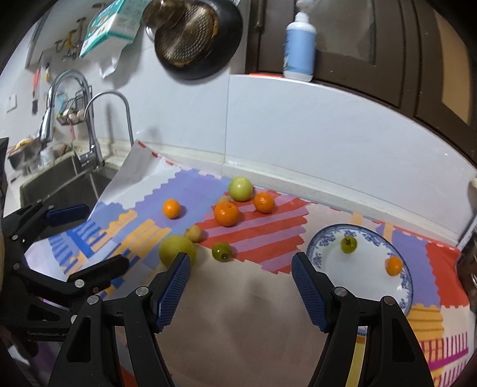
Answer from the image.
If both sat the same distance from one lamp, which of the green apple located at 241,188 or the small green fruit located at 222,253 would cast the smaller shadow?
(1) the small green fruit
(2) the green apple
(1)
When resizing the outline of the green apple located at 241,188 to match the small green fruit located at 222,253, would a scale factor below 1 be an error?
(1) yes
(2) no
(2)
